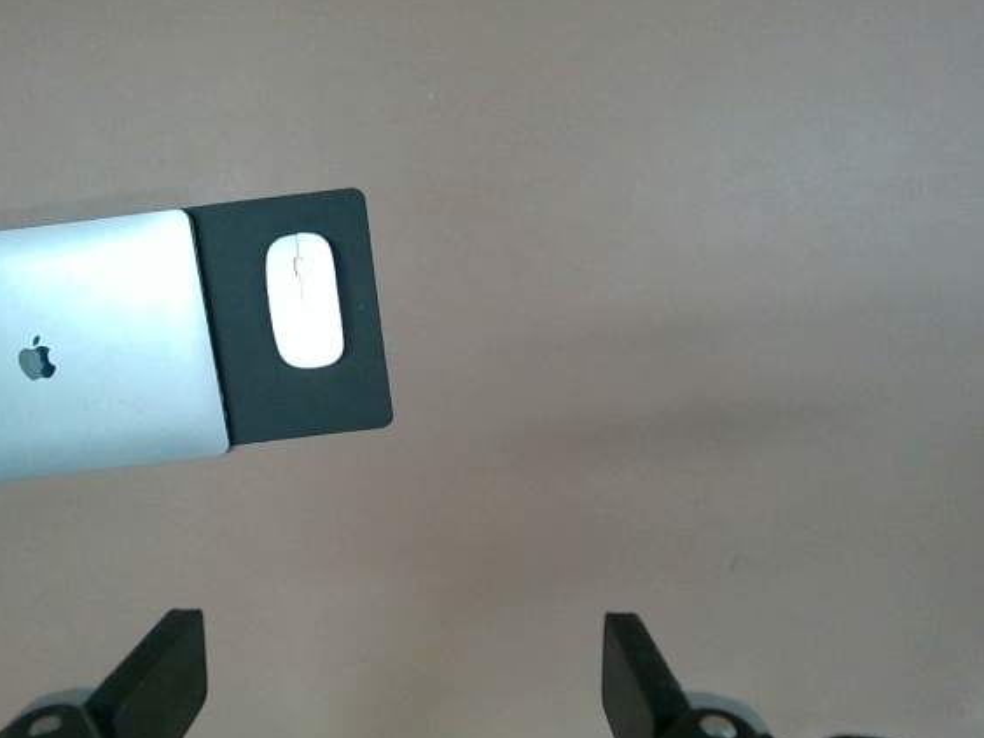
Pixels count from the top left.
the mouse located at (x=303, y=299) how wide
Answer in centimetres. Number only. 5.9
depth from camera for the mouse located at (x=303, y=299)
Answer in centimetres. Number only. 58.2
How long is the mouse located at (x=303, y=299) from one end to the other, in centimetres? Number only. 11.3
